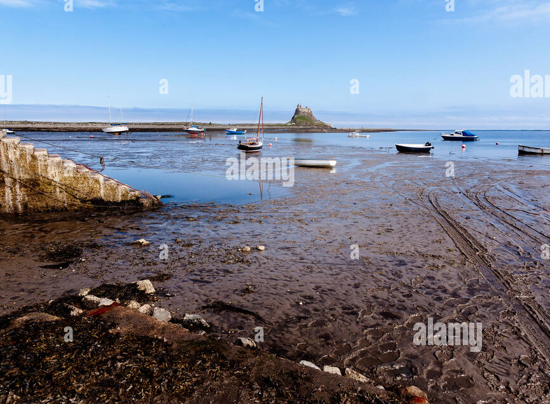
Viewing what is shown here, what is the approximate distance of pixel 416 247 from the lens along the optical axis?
1247cm

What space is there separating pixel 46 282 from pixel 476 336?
9.66 m

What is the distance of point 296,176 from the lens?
30.0m

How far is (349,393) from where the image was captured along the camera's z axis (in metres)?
4.60

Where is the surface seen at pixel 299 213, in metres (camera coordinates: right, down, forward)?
(1.19, 0.55, 17.20)

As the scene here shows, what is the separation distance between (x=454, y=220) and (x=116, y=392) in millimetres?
16150

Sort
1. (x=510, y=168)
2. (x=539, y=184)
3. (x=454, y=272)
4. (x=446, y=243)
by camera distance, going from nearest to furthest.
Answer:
(x=454, y=272) < (x=446, y=243) < (x=539, y=184) < (x=510, y=168)

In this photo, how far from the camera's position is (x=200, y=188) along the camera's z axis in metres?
23.4

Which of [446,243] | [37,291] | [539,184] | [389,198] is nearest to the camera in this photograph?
[37,291]

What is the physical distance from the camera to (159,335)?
569 cm

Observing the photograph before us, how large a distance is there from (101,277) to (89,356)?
4.12 meters

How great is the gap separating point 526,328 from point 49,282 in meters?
10.8

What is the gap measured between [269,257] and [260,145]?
44512 millimetres

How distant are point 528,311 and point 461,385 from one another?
379cm

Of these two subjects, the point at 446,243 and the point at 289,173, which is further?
the point at 289,173

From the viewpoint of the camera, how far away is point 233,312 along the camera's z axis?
24.6 ft

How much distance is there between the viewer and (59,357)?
491 cm

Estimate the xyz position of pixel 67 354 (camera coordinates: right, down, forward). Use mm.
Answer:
(-3078, 2255, 4995)

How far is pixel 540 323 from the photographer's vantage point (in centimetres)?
762

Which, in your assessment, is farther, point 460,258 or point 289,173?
point 289,173

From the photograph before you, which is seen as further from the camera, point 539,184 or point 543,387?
point 539,184

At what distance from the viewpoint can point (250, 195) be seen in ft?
71.0

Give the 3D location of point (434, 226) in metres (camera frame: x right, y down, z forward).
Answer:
(6.94, 1.07, 15.45)
